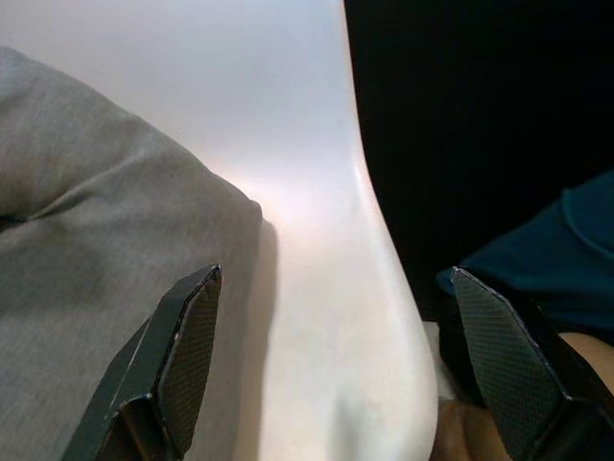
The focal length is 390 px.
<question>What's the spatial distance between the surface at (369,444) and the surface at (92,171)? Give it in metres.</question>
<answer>0.256 m</answer>
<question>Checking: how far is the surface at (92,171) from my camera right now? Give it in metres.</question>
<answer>0.205 m</answer>
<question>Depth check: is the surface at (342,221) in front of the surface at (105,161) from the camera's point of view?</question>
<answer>no</answer>
